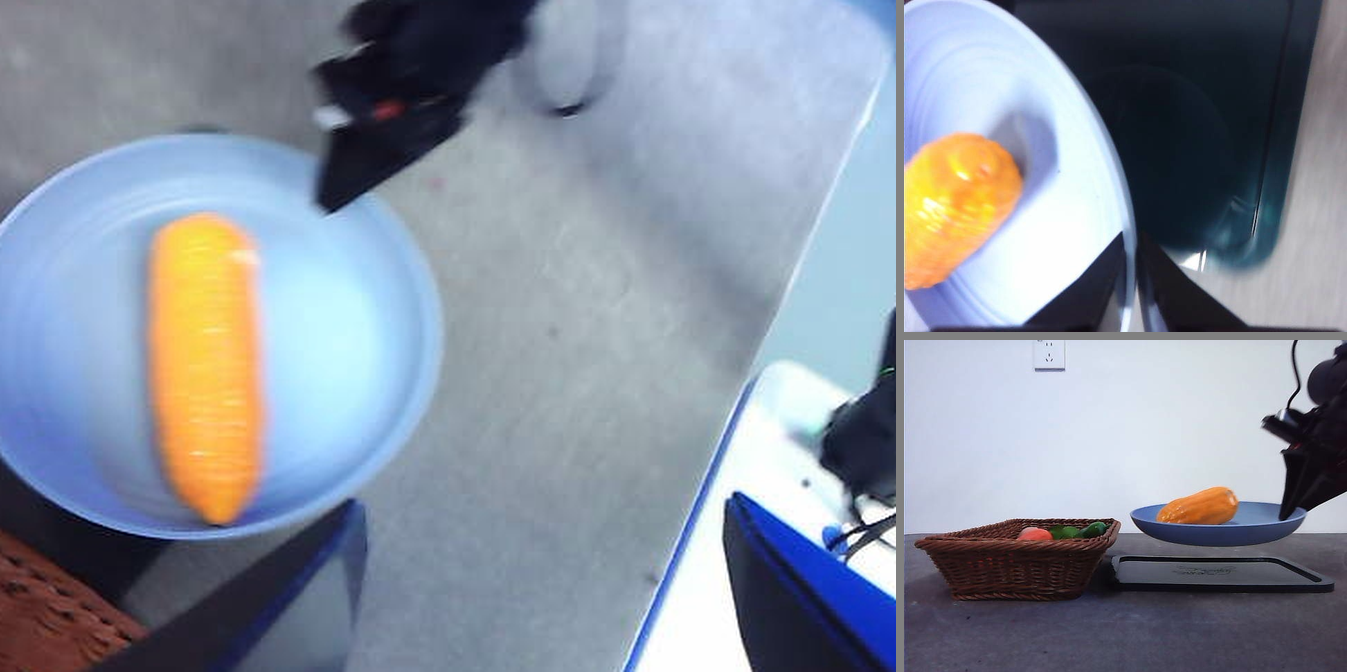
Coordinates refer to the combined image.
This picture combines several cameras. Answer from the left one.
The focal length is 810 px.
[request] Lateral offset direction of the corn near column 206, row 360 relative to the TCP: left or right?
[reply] left
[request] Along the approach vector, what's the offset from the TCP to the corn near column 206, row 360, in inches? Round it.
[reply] 10
